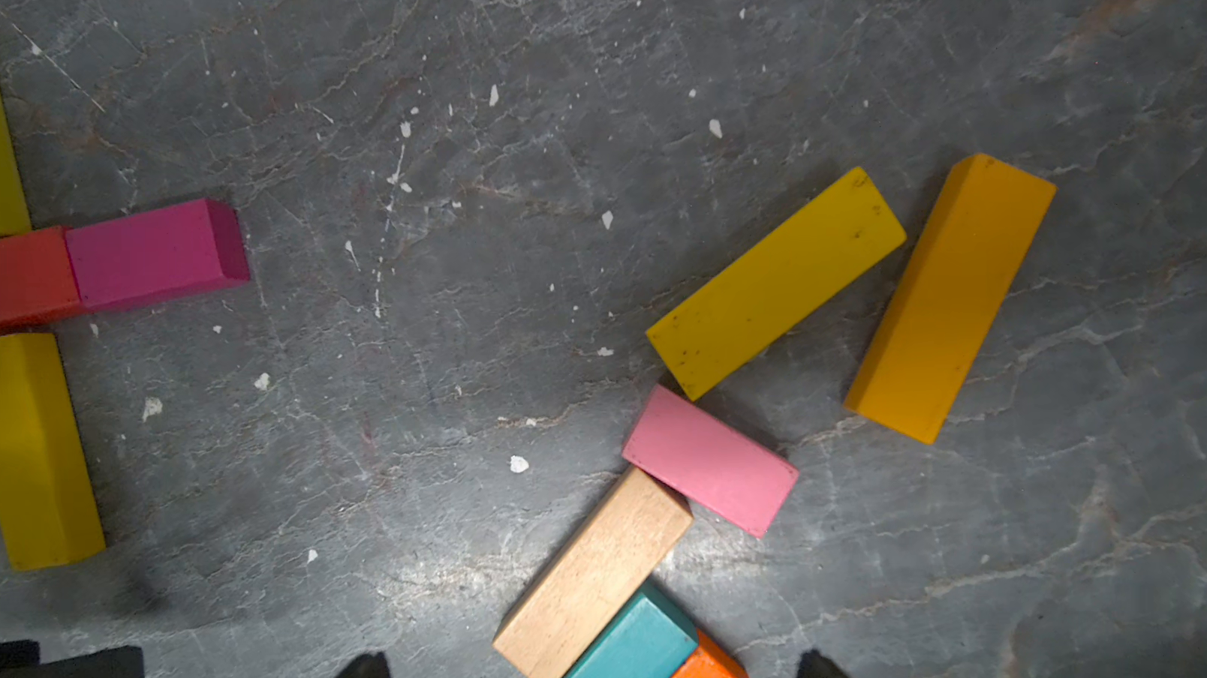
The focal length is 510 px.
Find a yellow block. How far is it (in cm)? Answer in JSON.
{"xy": [843, 231], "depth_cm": 17.7}
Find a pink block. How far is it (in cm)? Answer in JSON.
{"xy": [682, 447], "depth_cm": 18.9}
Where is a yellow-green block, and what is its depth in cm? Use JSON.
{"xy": [12, 372], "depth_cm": 20.2}
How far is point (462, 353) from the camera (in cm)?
20.4
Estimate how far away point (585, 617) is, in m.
0.197
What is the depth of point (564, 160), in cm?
19.5
